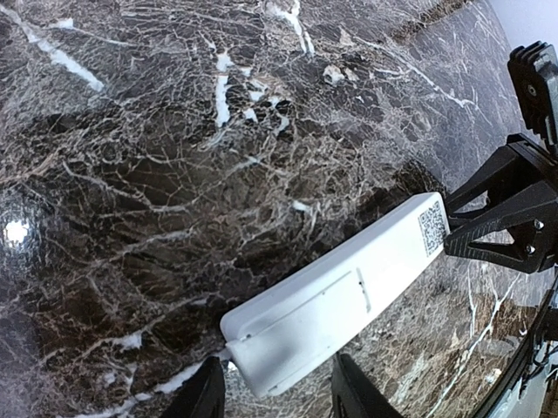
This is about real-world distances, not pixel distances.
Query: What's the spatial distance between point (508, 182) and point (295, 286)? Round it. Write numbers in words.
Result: seventeen centimetres
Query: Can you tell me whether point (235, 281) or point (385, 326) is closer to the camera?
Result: point (235, 281)
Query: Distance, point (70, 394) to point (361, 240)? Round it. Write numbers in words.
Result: fourteen centimetres
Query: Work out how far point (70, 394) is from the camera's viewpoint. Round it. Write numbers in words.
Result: eight centimetres
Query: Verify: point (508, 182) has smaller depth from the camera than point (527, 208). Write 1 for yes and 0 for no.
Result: 0
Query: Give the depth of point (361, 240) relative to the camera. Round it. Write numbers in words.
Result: thirteen centimetres
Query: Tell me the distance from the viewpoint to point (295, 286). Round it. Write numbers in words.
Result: eleven centimetres
